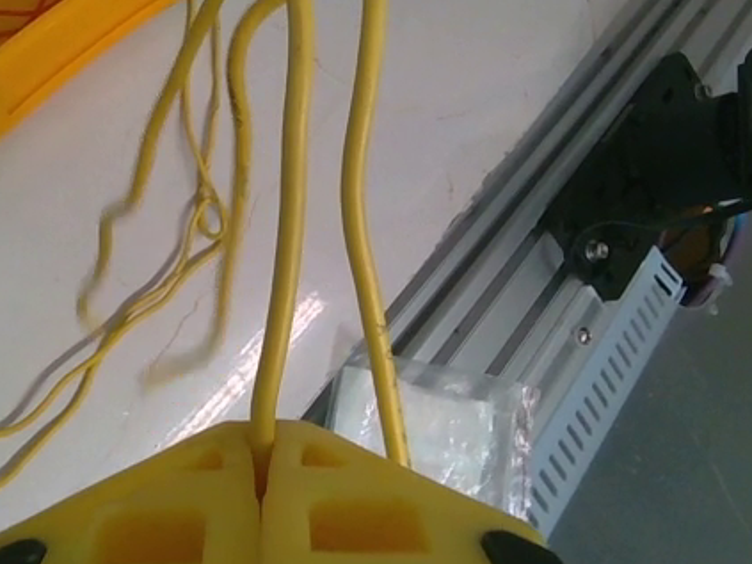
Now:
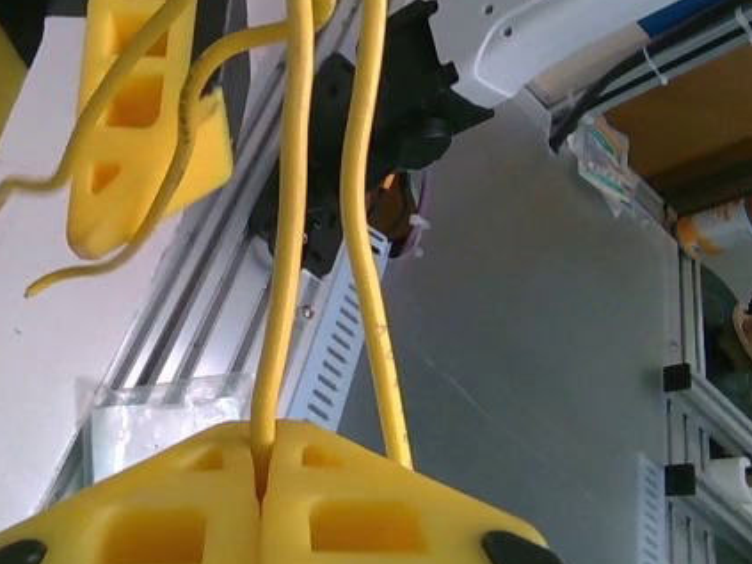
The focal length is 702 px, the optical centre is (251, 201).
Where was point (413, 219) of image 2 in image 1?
[714, 269]
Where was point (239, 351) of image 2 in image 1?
[499, 354]
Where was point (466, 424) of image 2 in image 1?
[719, 526]
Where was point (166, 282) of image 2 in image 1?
[448, 251]
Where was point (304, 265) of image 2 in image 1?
[591, 283]
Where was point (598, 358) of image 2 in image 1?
out of view
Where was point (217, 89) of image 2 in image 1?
moved
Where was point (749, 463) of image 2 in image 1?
out of view
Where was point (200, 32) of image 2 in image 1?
moved
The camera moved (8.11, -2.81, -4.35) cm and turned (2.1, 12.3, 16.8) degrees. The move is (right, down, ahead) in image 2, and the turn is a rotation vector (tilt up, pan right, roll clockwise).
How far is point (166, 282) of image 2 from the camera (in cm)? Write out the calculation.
Match in image 1: (448, 251)
Lens distortion: small
Corrected for the turn = (448, 251) rotated by (-2.1, -12.3, -16.8) degrees = (304, 239)
Parallax in x = 304 - 166 = 138 px
Pixels from centre = 304 - 251 = 53 px
Depth = (focal length * move right - pixels from centre * move ahead) / parallax = (702 * 8.11 - 53 * (-4.35)) / 138 = (5693.22 - (-230.55)) / 138 = 5923.77 / 138 = 42.9 cm
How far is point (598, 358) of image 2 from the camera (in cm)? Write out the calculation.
Match in image 1: out of view, so can't triangulate
Depth by eye ~ 66.4 cm
